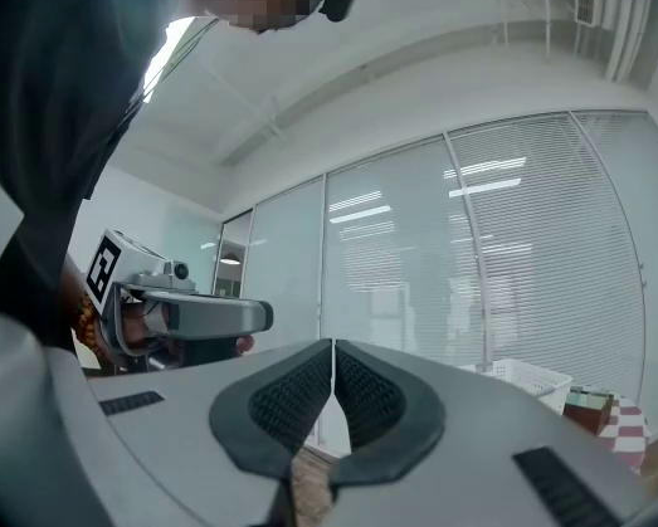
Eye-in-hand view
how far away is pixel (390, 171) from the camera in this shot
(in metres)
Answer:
1.36
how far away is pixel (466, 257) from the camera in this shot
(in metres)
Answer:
0.96
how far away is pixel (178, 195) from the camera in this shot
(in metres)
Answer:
2.43
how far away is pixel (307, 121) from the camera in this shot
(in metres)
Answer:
2.15
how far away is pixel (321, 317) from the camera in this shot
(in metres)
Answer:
1.44
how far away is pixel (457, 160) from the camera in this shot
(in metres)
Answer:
1.05
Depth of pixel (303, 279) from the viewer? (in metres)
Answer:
1.60
